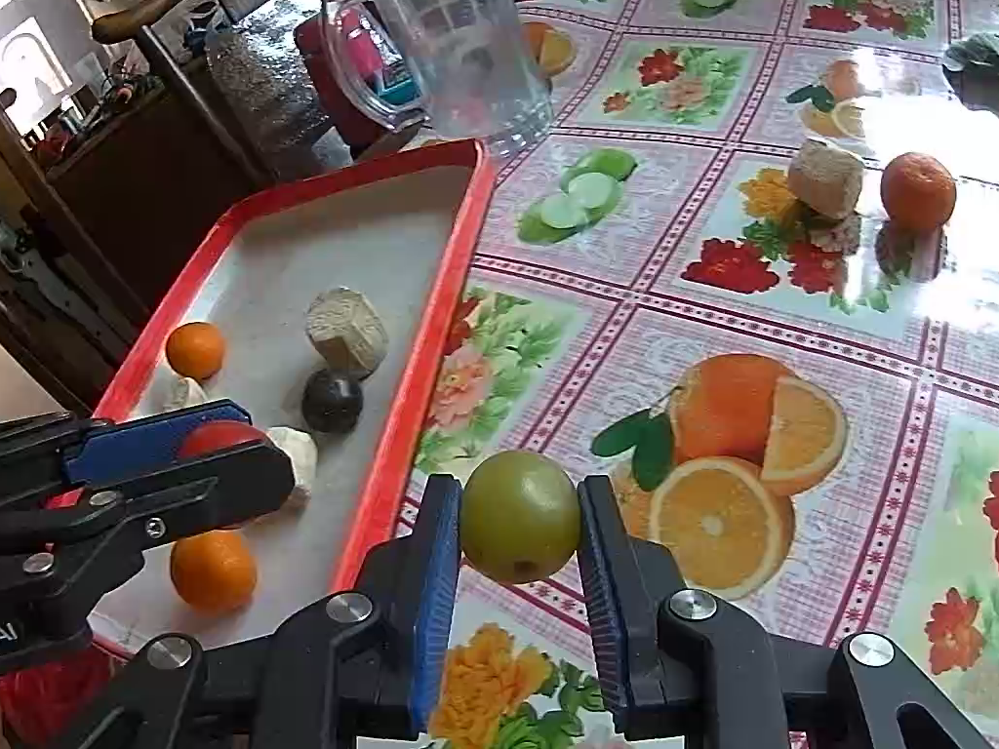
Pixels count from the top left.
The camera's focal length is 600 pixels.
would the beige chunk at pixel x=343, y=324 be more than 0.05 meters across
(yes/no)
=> no
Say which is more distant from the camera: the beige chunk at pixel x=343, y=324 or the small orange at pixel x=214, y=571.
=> the beige chunk
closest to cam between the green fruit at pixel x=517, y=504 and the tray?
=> the green fruit
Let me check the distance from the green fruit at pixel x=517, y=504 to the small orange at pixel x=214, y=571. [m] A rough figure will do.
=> approximately 0.14 meters
